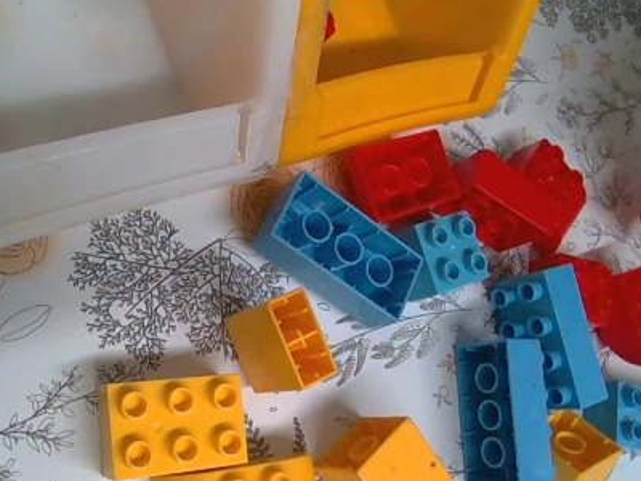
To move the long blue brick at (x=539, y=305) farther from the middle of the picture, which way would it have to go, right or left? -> right
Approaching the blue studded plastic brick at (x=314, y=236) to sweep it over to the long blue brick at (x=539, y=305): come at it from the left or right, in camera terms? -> left
